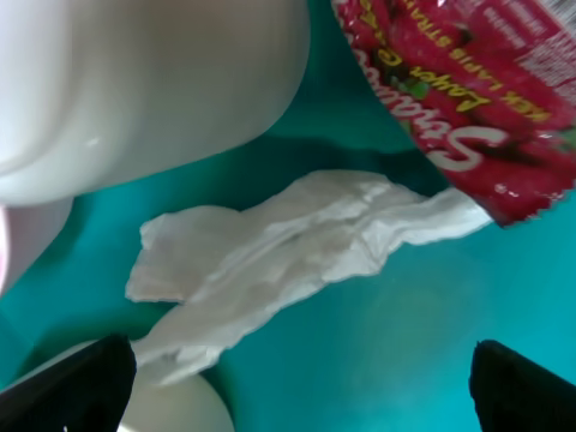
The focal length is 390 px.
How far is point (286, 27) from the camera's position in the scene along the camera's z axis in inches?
3.95

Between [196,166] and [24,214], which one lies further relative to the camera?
[196,166]

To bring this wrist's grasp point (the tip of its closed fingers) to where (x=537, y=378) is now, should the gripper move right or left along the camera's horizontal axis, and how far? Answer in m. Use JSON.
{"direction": "right", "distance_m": 0.043}

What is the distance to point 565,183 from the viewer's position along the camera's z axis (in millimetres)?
74

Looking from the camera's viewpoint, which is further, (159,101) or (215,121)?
(215,121)

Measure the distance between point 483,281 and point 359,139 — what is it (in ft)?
0.226

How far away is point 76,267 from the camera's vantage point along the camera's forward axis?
0.171 meters

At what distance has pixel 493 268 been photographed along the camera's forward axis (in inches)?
5.34

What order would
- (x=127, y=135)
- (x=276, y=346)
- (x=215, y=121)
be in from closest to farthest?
(x=127, y=135) → (x=215, y=121) → (x=276, y=346)

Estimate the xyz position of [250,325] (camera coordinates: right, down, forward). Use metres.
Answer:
(-0.014, 0.042, 0.148)

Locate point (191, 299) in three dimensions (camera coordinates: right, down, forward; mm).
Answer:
(-36, 31, 146)

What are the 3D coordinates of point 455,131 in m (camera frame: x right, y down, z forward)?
(0.036, -0.018, 0.081)

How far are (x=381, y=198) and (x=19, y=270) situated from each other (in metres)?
0.116

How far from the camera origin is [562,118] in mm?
78

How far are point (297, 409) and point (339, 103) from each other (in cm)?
14.0

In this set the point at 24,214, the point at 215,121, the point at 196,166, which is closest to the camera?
the point at 215,121

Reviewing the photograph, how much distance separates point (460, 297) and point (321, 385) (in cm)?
7.4

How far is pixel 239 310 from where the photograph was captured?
0.470ft

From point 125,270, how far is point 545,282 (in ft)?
0.537

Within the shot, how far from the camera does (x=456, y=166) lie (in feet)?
0.263

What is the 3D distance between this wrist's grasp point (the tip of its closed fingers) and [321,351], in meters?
0.075

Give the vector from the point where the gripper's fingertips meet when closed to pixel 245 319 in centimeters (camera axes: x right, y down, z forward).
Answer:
(-1.9, 0.4, 5.0)

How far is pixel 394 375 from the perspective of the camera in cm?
16.3

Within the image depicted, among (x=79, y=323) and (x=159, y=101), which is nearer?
(x=159, y=101)

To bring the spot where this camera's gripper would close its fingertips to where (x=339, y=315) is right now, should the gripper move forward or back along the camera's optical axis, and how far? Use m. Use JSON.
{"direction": "forward", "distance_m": 0.061}

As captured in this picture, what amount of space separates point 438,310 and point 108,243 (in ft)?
0.442

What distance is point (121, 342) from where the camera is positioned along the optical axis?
0.298 ft
